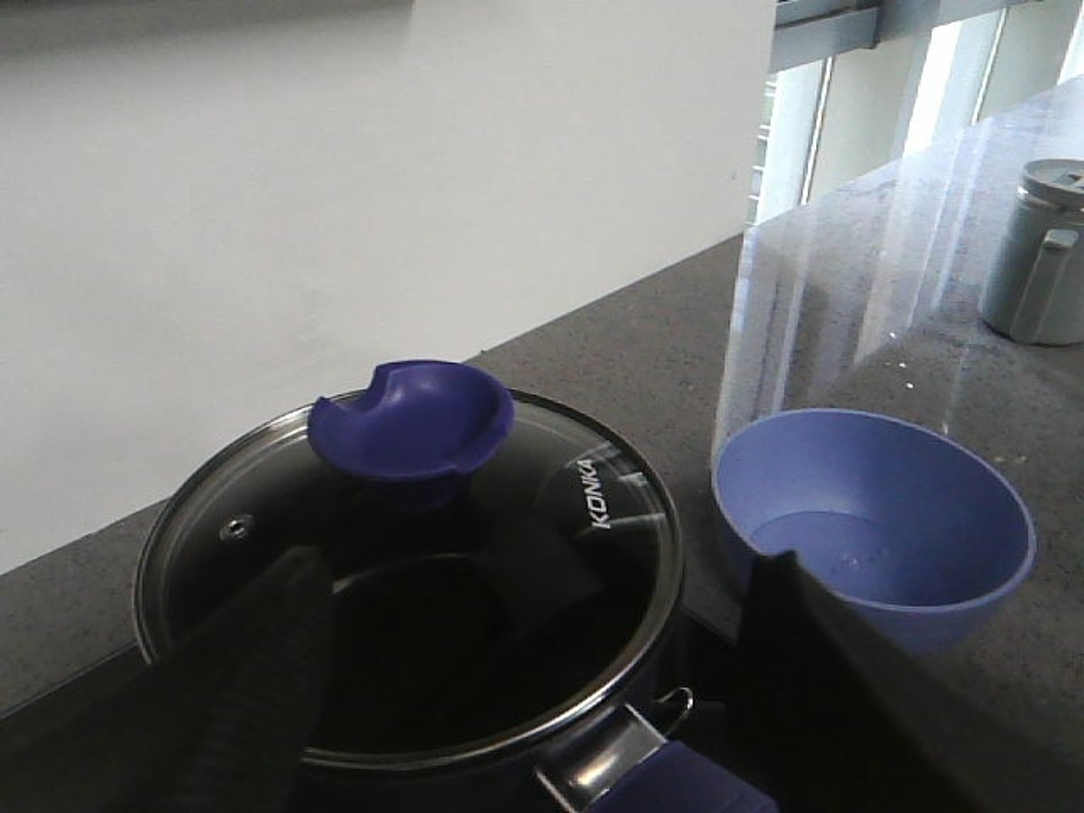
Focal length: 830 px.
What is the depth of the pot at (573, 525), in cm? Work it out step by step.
Real span ≈ 15.4 cm
Opposite edges: (136, 602), (679, 593)
Span in pixels = √((679 − 136)² + (602 − 593)²) = 543 px
Distance from the camera = focal length × real span / span in pixels = 830 × 15.4 / 543 = 23.5 cm
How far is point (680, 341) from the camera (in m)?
0.658
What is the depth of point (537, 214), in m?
0.626
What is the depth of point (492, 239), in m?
0.601
